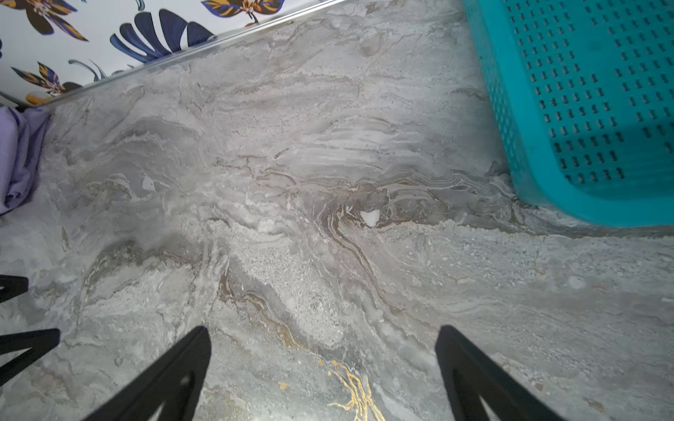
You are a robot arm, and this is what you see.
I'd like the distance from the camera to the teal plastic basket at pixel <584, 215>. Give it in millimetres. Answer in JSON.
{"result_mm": 123}

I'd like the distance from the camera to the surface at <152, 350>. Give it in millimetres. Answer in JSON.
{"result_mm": 298}

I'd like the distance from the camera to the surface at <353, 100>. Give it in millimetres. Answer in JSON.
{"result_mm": 306}

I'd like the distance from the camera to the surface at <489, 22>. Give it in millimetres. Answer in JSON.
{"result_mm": 163}

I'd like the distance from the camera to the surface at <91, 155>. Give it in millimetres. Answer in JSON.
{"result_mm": 441}

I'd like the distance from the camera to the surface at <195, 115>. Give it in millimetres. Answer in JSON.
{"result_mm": 387}

